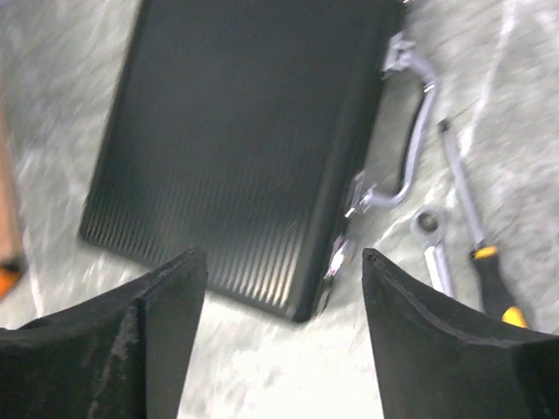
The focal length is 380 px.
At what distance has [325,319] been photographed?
0.302m

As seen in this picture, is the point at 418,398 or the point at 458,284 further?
the point at 458,284

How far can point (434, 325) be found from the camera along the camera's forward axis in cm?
7.3

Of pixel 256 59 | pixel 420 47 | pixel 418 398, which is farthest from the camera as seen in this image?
pixel 420 47

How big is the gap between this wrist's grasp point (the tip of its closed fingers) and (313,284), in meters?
0.105

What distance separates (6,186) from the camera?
1.396 feet

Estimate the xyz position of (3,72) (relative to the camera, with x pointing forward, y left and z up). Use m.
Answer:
(0.456, 0.325, 0.162)

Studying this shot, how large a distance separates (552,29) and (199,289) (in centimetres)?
30.1

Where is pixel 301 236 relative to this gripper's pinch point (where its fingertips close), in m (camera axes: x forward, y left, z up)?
(0.098, -0.013, 0.000)

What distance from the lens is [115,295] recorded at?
9.6 centimetres

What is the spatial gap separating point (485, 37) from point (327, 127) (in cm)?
14.7

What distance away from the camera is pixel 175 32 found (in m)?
0.295

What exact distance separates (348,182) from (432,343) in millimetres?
194

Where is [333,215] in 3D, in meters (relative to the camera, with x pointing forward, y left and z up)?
(0.249, -0.036, -0.004)

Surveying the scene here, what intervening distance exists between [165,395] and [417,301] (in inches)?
2.87

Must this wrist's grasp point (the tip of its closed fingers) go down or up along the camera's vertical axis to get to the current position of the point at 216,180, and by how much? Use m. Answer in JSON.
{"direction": "up", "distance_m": 0.039}

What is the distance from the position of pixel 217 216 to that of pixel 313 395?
0.163 metres

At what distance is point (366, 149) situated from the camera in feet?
0.907

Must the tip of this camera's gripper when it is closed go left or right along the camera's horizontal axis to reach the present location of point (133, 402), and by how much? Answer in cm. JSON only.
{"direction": "left", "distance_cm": 3.4}

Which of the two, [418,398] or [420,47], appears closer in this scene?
[418,398]

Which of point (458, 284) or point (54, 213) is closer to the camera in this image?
point (458, 284)

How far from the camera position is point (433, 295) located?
0.307 ft

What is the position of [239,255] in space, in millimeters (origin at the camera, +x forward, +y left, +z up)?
(262, 27, -31)

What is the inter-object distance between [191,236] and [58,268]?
213 millimetres

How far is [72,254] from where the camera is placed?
398 mm

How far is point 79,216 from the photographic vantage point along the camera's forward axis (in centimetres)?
39.9

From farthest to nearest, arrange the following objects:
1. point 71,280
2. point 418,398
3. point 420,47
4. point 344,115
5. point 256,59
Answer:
point 71,280, point 420,47, point 256,59, point 344,115, point 418,398
